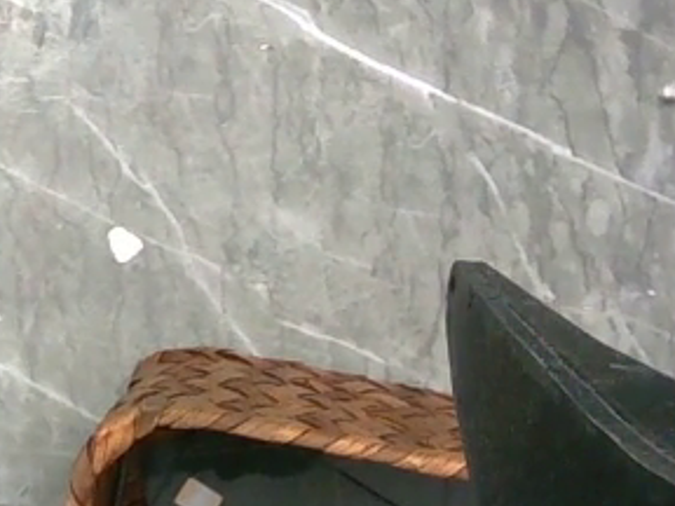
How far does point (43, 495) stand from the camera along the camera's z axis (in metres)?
0.290

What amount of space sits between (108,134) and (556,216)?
12.9 cm

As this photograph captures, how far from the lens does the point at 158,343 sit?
29.0 cm

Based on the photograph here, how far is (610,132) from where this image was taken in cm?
29.3

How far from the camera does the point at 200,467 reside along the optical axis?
0.938 ft

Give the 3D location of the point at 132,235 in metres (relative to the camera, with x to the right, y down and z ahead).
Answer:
(-0.059, -0.005, 0.287)

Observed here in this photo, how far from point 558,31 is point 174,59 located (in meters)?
0.110

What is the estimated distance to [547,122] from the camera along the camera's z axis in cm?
29.2

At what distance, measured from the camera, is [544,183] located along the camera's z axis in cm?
29.3

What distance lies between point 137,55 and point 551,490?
0.214 metres

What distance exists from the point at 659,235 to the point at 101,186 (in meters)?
0.158

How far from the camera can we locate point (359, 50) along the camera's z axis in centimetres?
28.8

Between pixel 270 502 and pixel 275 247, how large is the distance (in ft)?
0.231

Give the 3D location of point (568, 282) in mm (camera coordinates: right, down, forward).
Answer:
(64, 7, 294)

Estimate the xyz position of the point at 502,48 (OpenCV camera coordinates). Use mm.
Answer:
(46, -59, 290)

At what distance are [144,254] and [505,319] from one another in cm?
18.4

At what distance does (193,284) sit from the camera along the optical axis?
0.289 meters

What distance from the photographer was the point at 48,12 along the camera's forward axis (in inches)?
11.15
